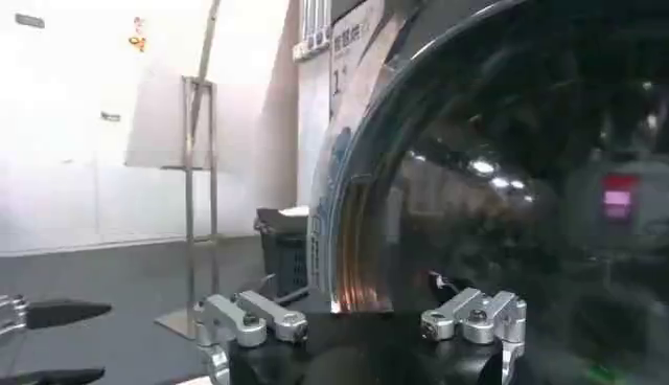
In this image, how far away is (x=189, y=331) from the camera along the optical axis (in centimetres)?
145.2

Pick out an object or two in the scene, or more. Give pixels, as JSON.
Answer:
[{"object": "chrome ring", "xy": [350, 209]}]

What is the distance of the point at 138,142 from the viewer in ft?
4.22

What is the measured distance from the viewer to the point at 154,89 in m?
1.27
